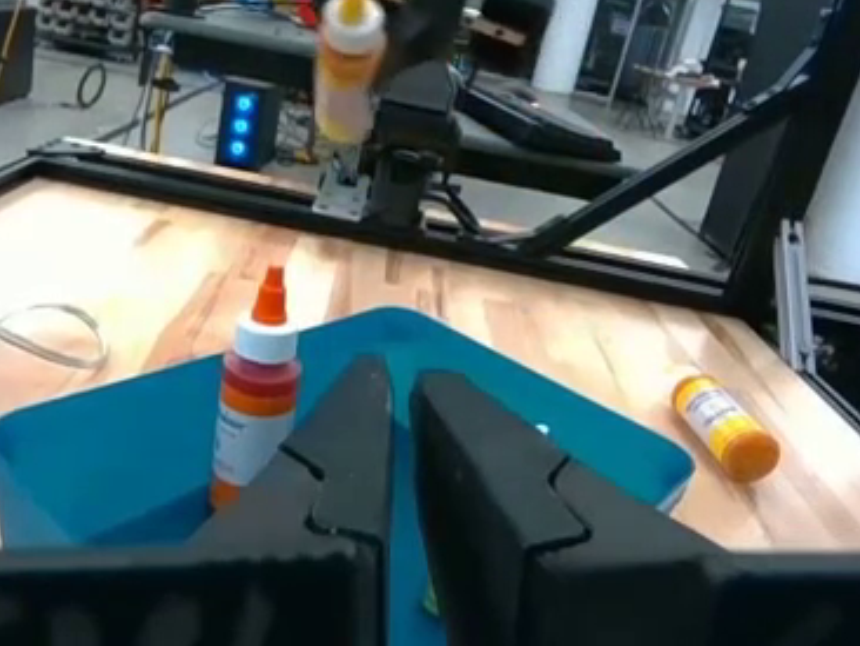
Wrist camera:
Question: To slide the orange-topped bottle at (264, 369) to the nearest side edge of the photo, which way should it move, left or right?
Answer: left

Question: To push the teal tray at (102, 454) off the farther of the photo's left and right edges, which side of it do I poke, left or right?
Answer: left

